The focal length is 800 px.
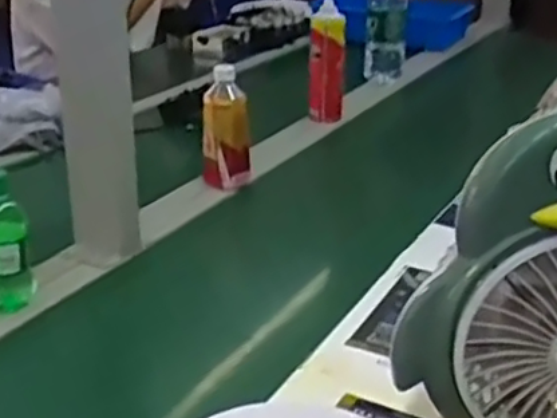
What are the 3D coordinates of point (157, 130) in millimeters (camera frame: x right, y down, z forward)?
(-249, -161, 1655)

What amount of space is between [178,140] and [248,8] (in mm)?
1128

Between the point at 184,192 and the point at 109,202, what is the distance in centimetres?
28.8

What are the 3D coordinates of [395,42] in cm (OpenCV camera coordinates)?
(27.3, -38.8, 188.6)

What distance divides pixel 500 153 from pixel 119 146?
51.4 centimetres

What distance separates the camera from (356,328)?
0.86 metres

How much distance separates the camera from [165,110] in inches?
64.15

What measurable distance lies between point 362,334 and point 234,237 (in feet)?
1.71

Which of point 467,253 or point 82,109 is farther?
point 82,109

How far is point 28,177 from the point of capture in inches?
55.40

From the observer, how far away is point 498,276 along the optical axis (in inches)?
23.98

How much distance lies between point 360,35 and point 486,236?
139.0 centimetres

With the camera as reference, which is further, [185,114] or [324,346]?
[185,114]

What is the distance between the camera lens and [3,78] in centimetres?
205.0

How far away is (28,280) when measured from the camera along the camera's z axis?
0.91 m

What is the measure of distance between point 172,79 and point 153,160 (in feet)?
2.23

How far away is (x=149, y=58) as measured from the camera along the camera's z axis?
7.724 feet

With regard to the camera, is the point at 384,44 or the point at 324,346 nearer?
the point at 324,346

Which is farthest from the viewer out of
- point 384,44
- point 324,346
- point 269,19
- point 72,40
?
point 269,19

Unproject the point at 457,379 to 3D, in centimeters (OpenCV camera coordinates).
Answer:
(13.9, 13.3, 62.5)

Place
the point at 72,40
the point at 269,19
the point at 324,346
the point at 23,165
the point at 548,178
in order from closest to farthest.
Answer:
the point at 548,178
the point at 324,346
the point at 72,40
the point at 23,165
the point at 269,19

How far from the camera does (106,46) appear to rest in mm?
953

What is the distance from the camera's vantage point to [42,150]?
1.40 metres
